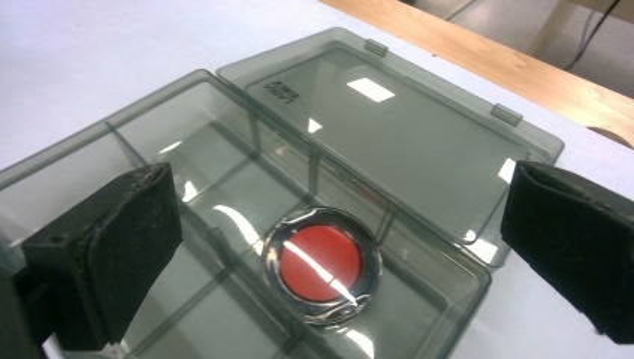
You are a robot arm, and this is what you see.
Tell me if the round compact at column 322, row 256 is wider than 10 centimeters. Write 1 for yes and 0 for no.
0
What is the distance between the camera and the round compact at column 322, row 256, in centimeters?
16.6
